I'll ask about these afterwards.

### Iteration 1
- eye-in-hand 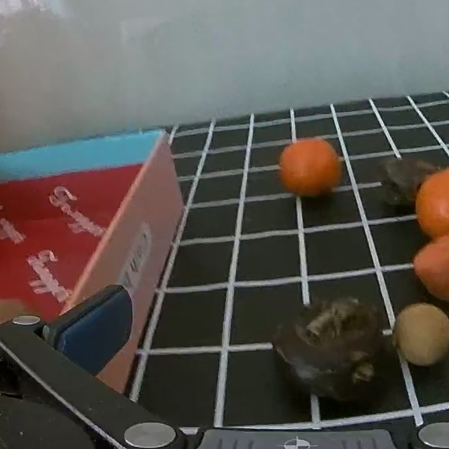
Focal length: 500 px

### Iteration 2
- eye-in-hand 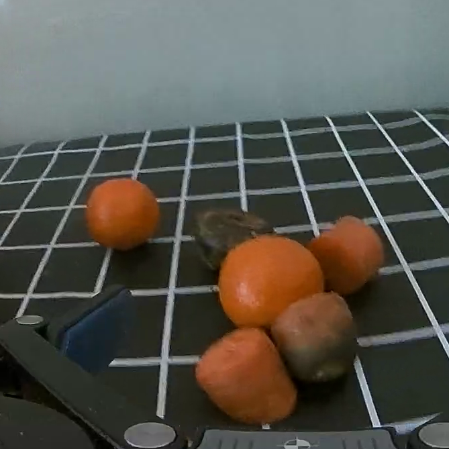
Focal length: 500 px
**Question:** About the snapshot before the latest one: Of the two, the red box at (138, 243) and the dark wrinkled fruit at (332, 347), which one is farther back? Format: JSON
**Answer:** {"estimate": "red box"}

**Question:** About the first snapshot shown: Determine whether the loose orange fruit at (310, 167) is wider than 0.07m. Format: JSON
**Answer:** {"estimate": false}

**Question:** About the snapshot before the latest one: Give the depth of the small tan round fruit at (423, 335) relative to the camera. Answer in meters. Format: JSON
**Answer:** {"estimate_m": 0.187}

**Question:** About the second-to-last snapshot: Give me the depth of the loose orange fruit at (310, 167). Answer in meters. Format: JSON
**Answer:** {"estimate_m": 0.317}

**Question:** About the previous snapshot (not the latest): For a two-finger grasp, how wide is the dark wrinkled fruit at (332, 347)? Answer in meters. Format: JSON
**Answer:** {"estimate_m": 0.041}

